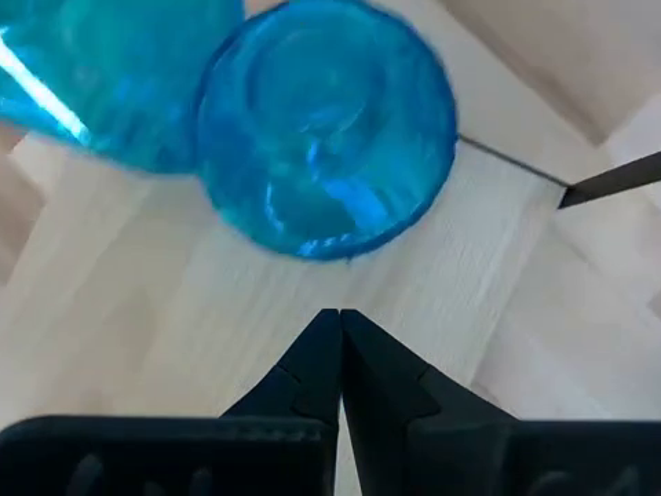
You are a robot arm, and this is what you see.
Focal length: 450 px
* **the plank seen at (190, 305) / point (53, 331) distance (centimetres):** 6.3
